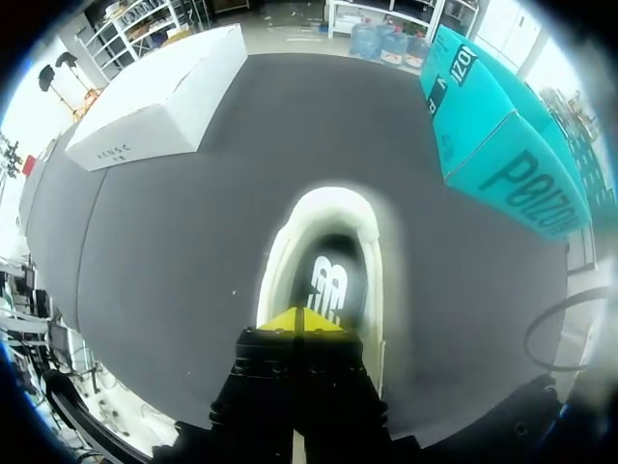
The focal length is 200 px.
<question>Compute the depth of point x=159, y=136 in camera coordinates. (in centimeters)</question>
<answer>20.8</answer>
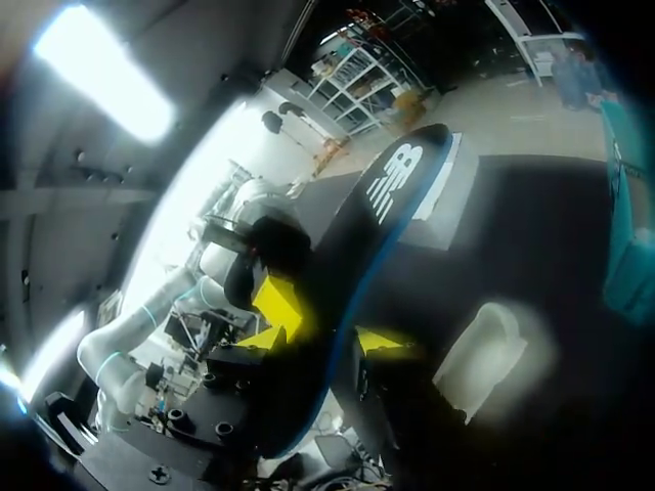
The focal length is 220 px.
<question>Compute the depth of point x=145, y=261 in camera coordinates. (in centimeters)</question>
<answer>363.2</answer>
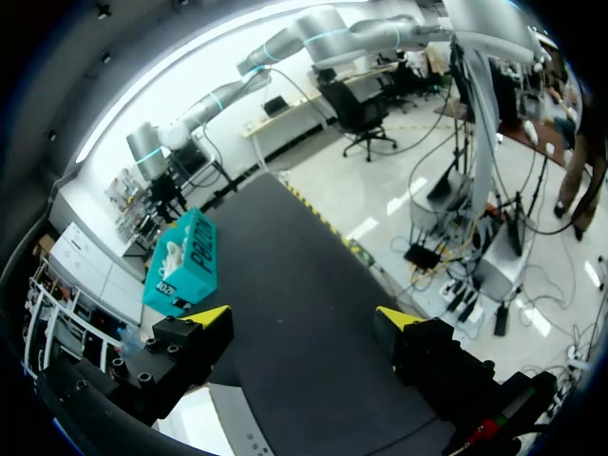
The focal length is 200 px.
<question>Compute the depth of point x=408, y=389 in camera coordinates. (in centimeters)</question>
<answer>23.0</answer>
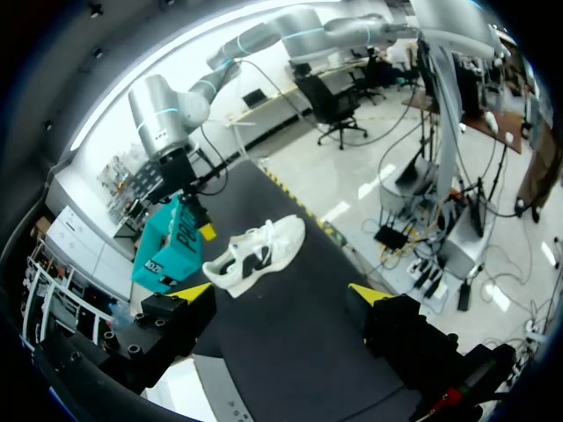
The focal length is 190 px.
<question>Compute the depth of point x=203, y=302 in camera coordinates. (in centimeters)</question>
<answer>8.9</answer>
